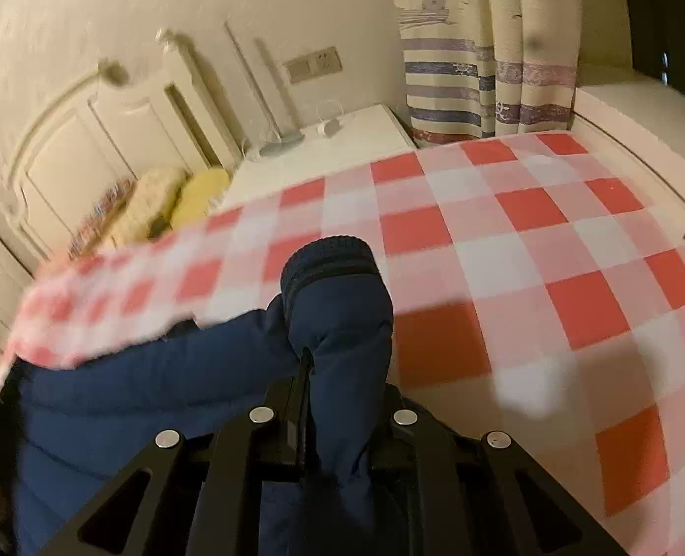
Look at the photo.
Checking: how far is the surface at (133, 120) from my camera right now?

80.3 centimetres.

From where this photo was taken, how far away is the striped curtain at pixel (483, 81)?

44.1 centimetres.

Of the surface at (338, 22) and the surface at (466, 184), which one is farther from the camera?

The surface at (338, 22).

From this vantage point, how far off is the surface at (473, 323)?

18.6 centimetres.

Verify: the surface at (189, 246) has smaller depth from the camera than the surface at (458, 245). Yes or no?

No.

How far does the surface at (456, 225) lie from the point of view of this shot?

24.5 centimetres.

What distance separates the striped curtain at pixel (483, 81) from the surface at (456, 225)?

41.6 centimetres.

